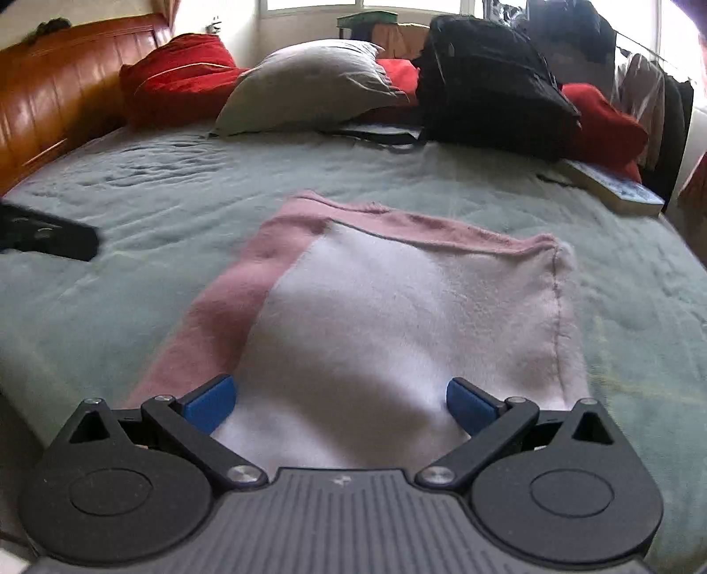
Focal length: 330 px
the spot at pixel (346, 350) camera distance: 16 centimetres
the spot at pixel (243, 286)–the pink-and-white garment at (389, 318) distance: 8 centimetres
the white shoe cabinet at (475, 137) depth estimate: Not in view
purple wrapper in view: False
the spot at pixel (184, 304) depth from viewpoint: 23 centimetres
